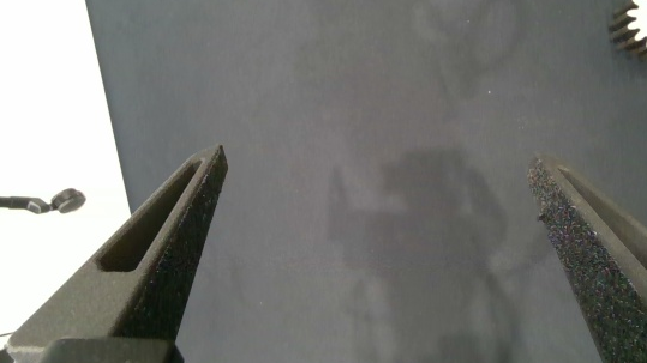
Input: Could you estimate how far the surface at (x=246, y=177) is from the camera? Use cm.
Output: Approximately 33.1cm.
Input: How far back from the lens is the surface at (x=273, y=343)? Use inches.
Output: 13.4in from the camera.
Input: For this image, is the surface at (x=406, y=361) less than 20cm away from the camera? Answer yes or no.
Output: no
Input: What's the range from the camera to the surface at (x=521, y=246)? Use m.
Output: About 0.283m from the camera.
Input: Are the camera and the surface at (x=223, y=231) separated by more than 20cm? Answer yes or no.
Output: yes
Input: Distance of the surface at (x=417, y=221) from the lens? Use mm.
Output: Around 301mm.
